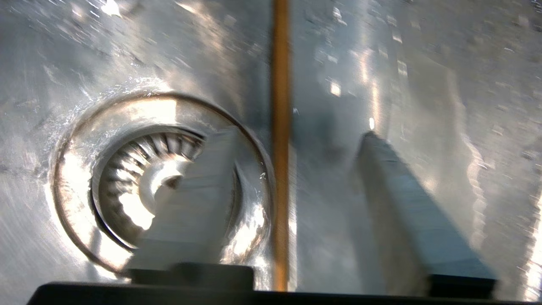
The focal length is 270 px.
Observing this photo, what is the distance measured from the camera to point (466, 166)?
0.540ft

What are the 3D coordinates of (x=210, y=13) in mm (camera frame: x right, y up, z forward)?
(-33, 74, 143)

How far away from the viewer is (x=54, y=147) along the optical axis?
14.9 cm

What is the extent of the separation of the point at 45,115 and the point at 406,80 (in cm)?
19.9

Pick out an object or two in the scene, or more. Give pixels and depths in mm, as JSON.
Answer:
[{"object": "chopsticks", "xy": [280, 127], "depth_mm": 157}]

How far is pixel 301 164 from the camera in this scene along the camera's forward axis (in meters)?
0.16

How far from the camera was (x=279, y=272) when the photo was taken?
0.560 feet

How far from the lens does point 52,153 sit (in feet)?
0.49

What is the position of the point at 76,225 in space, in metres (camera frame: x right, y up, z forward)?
(-0.115, -0.042, 0.158)

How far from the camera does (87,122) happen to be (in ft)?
0.49

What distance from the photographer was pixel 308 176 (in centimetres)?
16.5

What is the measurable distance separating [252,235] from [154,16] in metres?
0.14

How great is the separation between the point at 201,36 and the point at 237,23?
0.067 feet

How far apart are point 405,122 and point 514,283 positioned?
0.473 feet

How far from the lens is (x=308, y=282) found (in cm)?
18.3
